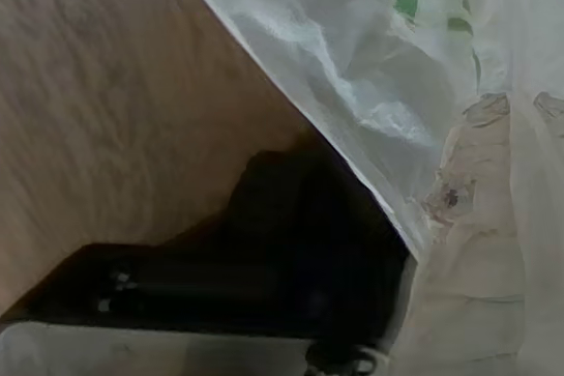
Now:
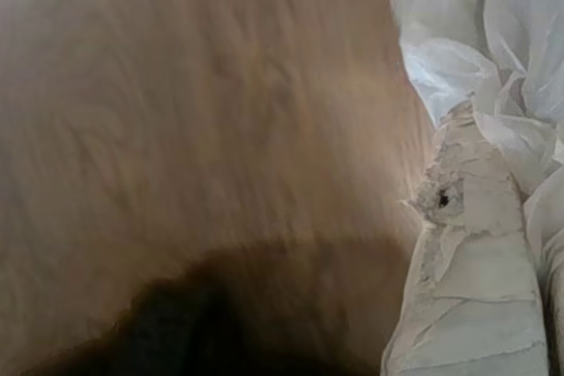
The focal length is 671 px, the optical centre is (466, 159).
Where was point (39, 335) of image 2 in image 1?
[167, 210]
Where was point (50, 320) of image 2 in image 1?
[175, 196]
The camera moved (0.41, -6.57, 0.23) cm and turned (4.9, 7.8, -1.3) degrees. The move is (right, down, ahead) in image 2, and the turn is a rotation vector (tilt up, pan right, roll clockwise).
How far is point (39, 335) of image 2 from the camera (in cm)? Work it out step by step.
Match in image 1: (167, 210)
Lens distortion: small
Corrected for the turn = (167, 210) rotated by (-4.9, -7.8, 1.3) degrees = (44, 266)
Shift in y = 266 - 335 = -69 px
Pixels from centre = 266 - 159 = 107 px
Depth = (focal length * move down - pixels from centre * move ahead) / shift = (671 * (-6.57) - 107 * 0.23) / (-69) = (-4408.47 - 24.61) / (-69) = -4433.08 / (-69) = 64.2 cm
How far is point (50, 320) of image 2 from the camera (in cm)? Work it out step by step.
Match in image 1: (175, 196)
Lens distortion: small
Corrected for the turn = (175, 196) rotated by (-4.9, -7.8, 1.3) degrees = (54, 251)
Shift in y = 251 - 320 = -69 px
Pixels from centre = 251 - 159 = 92 px
Depth = (focal length * move down - pixels from centre * move ahead) / shift = (671 * (-6.57) - 92 * 0.23) / (-69) = (-4408.47 - 21.16) / (-69) = -4429.63 / (-69) = 64.2 cm
